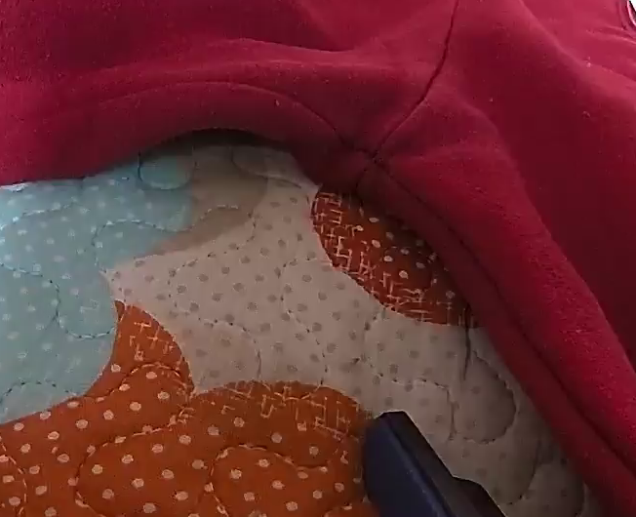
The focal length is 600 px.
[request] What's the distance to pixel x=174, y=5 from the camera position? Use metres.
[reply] 0.156
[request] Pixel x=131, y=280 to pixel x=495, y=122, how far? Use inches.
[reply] 3.8
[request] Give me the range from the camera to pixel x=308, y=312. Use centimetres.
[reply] 13.0
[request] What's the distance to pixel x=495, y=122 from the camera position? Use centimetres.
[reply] 14.4
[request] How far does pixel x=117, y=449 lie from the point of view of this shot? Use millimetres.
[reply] 100
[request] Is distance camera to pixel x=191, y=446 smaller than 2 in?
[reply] No
